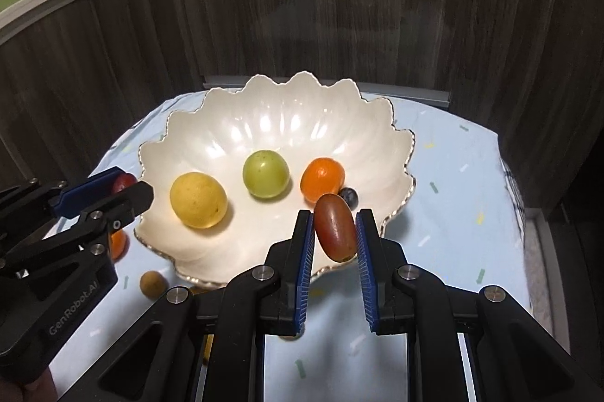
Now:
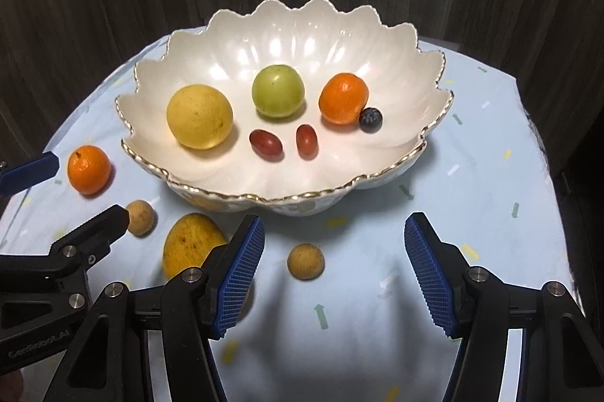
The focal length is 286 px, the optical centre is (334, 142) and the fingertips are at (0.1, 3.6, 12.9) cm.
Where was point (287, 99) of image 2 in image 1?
[273, 182]
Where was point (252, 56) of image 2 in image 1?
[245, 132]
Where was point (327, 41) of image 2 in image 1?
[311, 118]
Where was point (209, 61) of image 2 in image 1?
[206, 139]
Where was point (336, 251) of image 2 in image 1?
[314, 317]
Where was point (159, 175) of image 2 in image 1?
[168, 261]
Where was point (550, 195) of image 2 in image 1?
[519, 257]
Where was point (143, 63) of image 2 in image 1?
[146, 146]
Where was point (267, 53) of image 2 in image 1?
[258, 129]
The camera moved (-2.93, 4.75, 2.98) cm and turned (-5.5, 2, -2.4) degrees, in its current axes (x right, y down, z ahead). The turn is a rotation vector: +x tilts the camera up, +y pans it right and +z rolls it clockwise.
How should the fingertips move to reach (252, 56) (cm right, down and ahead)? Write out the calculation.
Match in image 1: (245, 132)
Lens distortion: too large to triangulate
Estimated depth ≈ 31.5 cm
Right of the camera ≈ -9.6 cm
Down from the camera ≈ -10.1 cm
From the fingertips = (right, down, depth) − fingertips = (-9.6, -10.1, 31.5) − (0.1, 3.6, 12.9) = (-9.7, -13.7, 18.6) cm
Is that point where the fingertips would close? no
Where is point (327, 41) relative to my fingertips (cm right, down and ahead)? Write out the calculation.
Match in image 1: (311, 118)
Lens distortion: too large to triangulate
Estimated depth ≈ 31.6 cm
Right of the camera ≈ -0.8 cm
Down from the camera ≈ -11.7 cm
From the fingertips = (right, down, depth) − fingertips = (-0.8, -11.7, 31.6) − (0.1, 3.6, 12.9) = (-0.9, -15.3, 18.7) cm
Is that point where the fingertips would close? no
